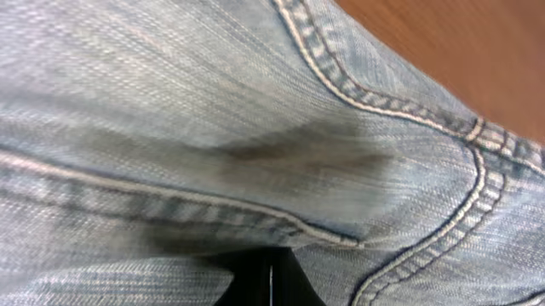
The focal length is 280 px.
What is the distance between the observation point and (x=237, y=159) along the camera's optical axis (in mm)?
104

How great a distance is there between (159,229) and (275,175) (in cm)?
4.5

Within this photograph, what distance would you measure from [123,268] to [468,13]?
0.653ft

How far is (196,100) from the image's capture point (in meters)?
0.095

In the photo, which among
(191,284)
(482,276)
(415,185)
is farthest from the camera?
(482,276)

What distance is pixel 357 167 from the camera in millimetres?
122

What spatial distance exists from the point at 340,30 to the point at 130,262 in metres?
0.117

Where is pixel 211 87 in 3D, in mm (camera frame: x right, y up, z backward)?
(-21, 23, -96)

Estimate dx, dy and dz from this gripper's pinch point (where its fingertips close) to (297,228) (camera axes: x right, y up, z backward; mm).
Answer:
(11, 3, -18)

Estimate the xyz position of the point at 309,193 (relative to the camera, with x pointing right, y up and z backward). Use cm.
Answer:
(1.5, -1.6, -11.4)

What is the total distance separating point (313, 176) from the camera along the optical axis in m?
0.115

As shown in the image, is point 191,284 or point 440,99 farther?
point 440,99

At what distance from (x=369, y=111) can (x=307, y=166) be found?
0.037 m

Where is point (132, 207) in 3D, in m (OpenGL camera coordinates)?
(-0.045, -0.017, -0.088)

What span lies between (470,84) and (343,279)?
127 mm

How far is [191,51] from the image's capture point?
9.2 cm

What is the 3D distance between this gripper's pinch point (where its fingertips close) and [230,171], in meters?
0.031

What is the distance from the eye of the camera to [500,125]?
169mm

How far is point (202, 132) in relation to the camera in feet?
0.319

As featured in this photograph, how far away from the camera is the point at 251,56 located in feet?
0.328

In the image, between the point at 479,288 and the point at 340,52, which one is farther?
the point at 479,288

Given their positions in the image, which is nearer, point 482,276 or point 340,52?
point 340,52

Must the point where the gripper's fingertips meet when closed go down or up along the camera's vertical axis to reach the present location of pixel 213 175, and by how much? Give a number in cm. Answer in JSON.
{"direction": "up", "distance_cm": 2.6}

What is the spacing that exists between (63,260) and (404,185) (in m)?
0.135

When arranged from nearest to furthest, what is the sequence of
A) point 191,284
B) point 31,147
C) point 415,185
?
1. point 31,147
2. point 191,284
3. point 415,185

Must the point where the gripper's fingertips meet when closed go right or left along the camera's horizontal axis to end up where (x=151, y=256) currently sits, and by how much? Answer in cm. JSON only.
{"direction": "left", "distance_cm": 4.1}

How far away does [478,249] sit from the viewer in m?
0.163
